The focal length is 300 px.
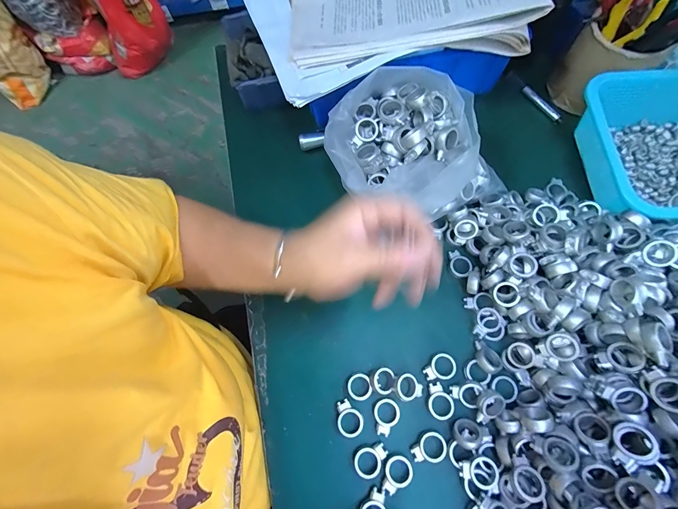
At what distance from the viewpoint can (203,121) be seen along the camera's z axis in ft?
4.911

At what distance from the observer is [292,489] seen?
296 millimetres

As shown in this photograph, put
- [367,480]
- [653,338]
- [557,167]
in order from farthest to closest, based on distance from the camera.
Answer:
[557,167], [367,480], [653,338]

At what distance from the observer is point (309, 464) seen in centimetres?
30.3

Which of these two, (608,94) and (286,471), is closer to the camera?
(286,471)

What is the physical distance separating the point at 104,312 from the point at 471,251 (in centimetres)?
34.3

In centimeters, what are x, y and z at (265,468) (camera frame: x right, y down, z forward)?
(-7.2, 21.2, 30.0)

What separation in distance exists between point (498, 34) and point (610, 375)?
1.178 ft

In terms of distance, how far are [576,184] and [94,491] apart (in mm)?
536

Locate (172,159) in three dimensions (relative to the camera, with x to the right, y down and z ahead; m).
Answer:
(-0.772, -0.443, 1.407)

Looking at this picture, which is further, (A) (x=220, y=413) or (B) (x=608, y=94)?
(B) (x=608, y=94)

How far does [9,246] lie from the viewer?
125 millimetres

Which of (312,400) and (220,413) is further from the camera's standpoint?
(312,400)

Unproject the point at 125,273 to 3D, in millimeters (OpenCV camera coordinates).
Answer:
(-124, 11, 176)

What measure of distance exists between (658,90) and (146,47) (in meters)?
2.067

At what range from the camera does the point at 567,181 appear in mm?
400

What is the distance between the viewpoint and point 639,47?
0.340m

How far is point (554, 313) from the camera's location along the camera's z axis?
286 mm

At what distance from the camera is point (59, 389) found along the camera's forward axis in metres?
0.130

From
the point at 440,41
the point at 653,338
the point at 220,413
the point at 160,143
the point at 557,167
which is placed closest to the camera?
the point at 220,413

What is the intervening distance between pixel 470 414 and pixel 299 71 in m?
0.418

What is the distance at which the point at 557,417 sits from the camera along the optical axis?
0.911ft

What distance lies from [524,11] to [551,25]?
0.157 metres
